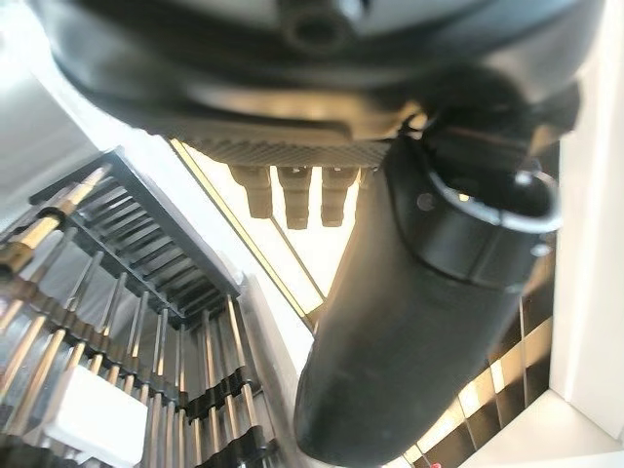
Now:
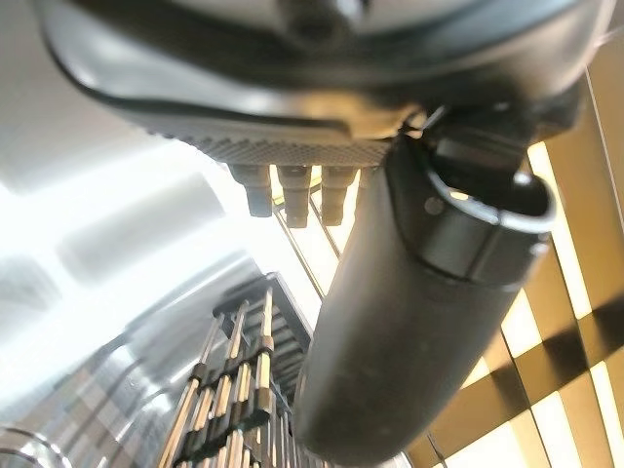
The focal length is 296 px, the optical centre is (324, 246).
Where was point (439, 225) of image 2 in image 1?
on the gripper
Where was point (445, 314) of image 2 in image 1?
on the gripper
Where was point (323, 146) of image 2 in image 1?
on the gripper
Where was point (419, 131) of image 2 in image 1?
on the gripper
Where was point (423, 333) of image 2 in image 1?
on the gripper
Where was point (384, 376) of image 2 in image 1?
on the gripper
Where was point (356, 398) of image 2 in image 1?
on the gripper
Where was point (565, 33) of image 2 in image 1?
on the gripper
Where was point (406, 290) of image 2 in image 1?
on the gripper
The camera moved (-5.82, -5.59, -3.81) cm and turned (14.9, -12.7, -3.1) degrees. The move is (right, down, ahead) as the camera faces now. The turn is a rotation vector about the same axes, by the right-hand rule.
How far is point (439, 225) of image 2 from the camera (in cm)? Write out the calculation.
Same point in image 1: it moves with the camera, so can't triangulate
Depth ~ 5.4 cm
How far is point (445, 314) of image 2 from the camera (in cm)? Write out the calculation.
Same point in image 1: it moves with the camera, so can't triangulate
Depth ~ 6.2 cm
